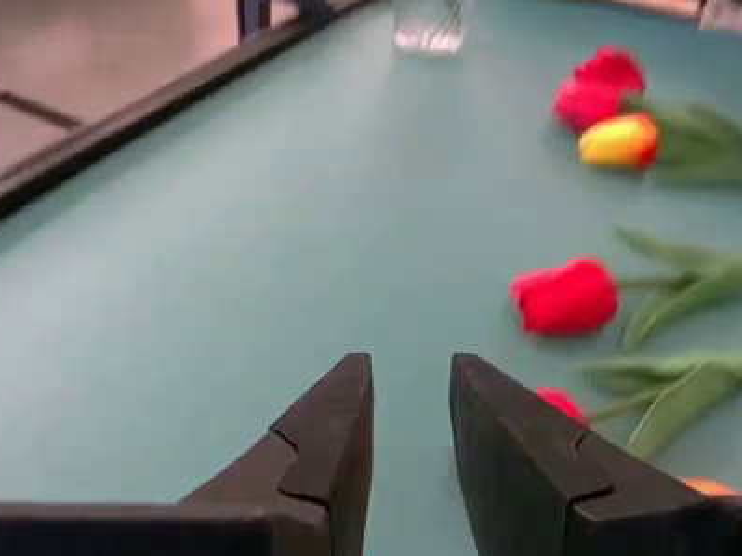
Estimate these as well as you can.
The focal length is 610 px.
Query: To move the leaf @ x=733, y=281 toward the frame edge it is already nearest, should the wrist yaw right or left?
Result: left
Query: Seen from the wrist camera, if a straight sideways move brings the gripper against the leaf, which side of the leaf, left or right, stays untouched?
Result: right
